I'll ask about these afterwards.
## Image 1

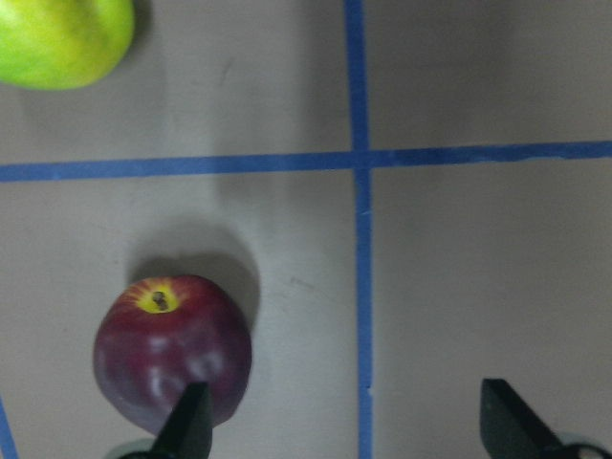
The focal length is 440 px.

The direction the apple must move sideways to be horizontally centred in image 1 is right.
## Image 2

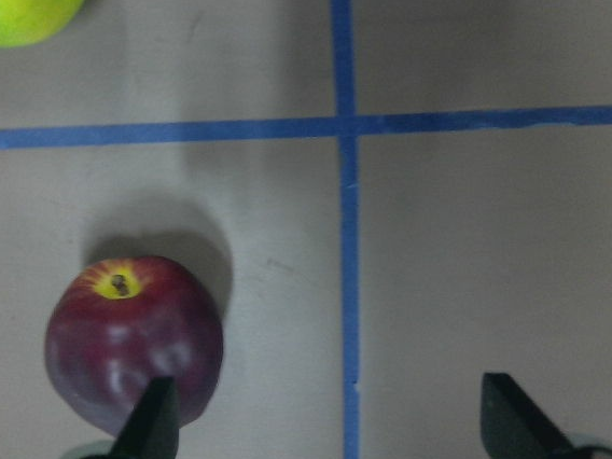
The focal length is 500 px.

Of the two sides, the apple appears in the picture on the left.
